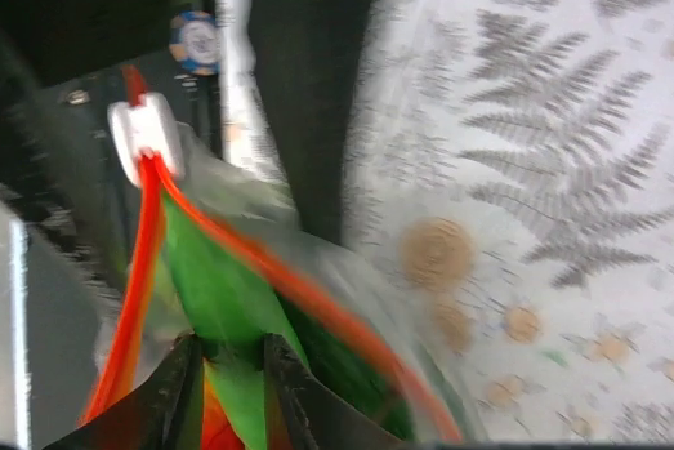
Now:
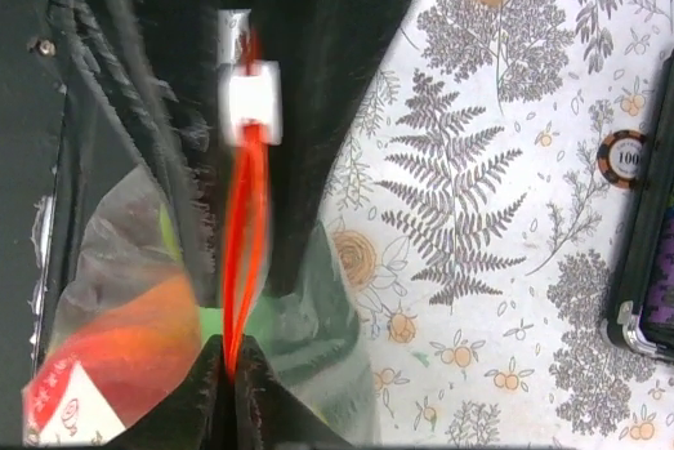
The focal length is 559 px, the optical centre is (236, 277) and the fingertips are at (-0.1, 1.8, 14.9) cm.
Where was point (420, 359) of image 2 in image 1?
[554, 359]
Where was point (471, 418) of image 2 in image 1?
[639, 425]
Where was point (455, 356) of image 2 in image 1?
[602, 349]
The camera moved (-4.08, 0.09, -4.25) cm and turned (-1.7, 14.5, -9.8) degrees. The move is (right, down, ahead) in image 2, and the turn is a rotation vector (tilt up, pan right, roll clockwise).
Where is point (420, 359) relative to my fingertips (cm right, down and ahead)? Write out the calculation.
In image 1: (554, 359)
Lens distortion: small
With the camera's turn undone = (554, 359) rotated by (1.7, -14.5, 9.8) degrees = (372, 371)
Disparity in x = 372 − 420 = -48 px
Pixels from centre = 372 − 236 = 136 px
Depth = (focal length × move right − pixels from centre × move ahead) / disparity = (559 × (-4.08) − 136 × (-4.25)) / (-48) = (-2280.72 − (-578)) / (-48) = -1702.72 / (-48) = 35.5 cm
Right of the camera = (x − centre x) × depth / focal length = (420 − 236) × 35.5 / 559 = 11.7 cm
Down from the camera = (y − centre y) × depth / focal length = (359 − 277) × 35.5 / 559 = 5.2 cm
Offset = (right, down, depth) − fingertips = (11.7, 5.2, 35.5) − (-0.1, 1.8, 14.9) = (11.8, 3.4, 20.6) cm
If I closed now, would that point be between the fingertips? no
